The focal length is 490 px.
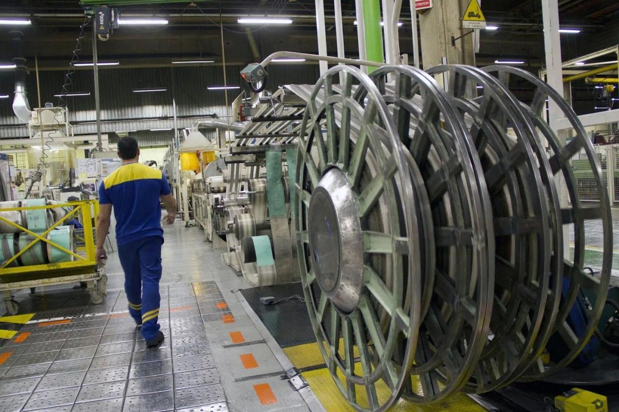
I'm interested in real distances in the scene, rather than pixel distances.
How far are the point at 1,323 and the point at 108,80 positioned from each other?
22675 mm

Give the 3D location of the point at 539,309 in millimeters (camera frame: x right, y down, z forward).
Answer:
(959, 431, 2047)

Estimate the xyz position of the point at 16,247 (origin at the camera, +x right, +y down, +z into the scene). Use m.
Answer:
(-3.41, 0.48, 5.72)

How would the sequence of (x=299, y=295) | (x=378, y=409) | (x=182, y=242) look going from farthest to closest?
1. (x=182, y=242)
2. (x=299, y=295)
3. (x=378, y=409)

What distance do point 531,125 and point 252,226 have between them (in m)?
5.15

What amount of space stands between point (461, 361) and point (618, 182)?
11.6 metres

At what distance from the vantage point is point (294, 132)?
6.37 metres

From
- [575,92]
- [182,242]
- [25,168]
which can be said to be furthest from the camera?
[575,92]

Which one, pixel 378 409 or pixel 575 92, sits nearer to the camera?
pixel 378 409

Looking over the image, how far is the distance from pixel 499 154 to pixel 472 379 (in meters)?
1.27

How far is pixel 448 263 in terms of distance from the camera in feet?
7.59

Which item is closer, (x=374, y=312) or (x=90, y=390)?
(x=374, y=312)

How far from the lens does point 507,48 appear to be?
21406 millimetres

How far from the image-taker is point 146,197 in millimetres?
4312

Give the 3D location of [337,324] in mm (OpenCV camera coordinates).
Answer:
(168, 707, 2939)

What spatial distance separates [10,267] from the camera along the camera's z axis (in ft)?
18.8

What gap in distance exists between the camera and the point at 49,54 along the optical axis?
758 inches

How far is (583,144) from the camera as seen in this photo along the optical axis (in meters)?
2.20

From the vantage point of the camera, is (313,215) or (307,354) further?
(307,354)

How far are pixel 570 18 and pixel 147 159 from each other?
2315cm

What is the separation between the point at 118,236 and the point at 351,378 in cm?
258

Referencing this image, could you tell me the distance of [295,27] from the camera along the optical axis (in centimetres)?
2078

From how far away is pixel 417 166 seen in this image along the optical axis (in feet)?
7.64
